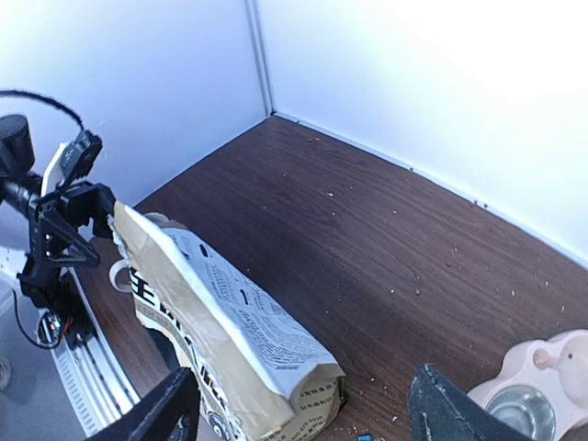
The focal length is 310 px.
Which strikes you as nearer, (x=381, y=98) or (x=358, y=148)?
(x=381, y=98)

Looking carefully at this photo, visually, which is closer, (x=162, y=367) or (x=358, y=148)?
(x=162, y=367)

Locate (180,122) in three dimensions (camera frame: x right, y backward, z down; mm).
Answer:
(-313, -760, -254)

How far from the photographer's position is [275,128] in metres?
0.863

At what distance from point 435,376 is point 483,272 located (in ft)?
1.655

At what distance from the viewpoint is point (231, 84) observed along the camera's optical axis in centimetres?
82.2

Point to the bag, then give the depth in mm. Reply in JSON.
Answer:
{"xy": [229, 331], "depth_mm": 183}

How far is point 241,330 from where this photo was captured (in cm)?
18.4

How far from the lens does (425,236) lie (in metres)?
0.555

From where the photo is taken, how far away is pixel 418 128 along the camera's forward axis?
633mm

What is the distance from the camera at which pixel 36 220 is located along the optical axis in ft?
0.824

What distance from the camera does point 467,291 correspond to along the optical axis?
46.7cm

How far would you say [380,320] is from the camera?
0.456 meters

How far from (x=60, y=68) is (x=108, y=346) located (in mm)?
564

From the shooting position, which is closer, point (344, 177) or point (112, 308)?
point (112, 308)

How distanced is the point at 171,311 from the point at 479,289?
1.579ft

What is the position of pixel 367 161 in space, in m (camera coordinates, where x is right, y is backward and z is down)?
(0.165, -0.723, -0.136)

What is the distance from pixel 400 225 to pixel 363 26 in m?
0.429
